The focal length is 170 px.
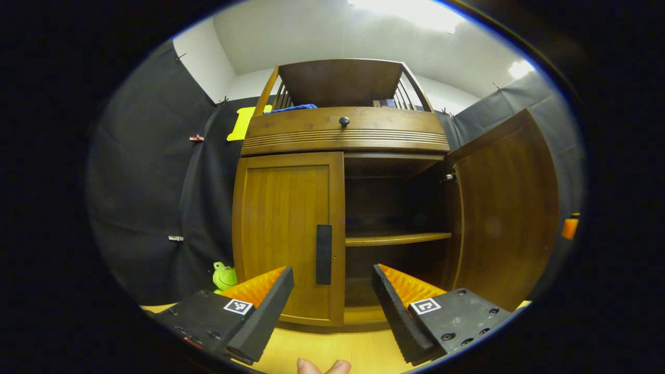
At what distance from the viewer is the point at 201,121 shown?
0.810 meters

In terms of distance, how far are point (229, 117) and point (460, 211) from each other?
53.52 inches

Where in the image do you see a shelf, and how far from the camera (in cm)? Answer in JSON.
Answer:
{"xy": [397, 239], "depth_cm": 33.2}

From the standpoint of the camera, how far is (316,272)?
0.995ft

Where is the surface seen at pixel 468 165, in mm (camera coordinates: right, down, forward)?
(293, -57, 266)

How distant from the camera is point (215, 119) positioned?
89.7 cm

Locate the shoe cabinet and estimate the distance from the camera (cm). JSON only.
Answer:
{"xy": [345, 132], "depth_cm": 39.6}

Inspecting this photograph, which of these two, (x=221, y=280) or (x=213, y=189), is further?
(x=213, y=189)

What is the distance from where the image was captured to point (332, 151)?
39.5 centimetres

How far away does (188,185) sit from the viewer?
730mm

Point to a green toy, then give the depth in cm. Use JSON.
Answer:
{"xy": [224, 276], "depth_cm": 41.9}

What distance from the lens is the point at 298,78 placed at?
62.2 centimetres

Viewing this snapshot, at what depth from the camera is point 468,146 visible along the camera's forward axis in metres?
0.253

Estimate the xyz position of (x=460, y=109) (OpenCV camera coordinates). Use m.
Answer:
(1.452, -1.027, 1.242)

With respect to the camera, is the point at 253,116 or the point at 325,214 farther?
the point at 253,116

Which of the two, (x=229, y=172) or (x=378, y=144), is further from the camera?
(x=229, y=172)

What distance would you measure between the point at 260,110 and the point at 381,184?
1.972 ft

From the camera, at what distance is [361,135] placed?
38.9cm

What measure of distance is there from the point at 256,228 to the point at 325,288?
233 millimetres

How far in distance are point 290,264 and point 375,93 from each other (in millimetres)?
915
